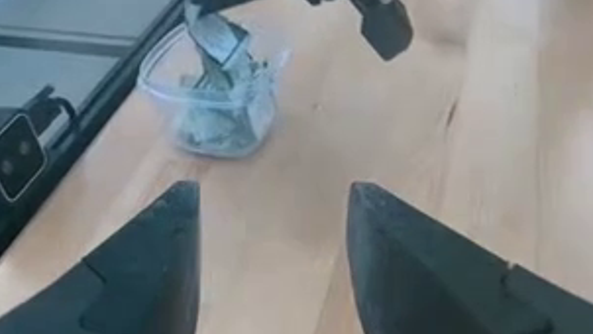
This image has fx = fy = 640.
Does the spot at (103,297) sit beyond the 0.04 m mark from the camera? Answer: Yes.
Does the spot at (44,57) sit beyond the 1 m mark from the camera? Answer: Yes.
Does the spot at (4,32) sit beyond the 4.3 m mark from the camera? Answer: No.
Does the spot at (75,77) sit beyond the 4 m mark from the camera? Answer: No.
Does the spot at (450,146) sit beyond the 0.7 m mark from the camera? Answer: No.
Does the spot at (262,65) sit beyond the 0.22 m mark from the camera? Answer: Yes.
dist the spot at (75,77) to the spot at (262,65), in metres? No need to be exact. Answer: 1.70
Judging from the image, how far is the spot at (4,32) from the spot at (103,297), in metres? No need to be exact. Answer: 2.44
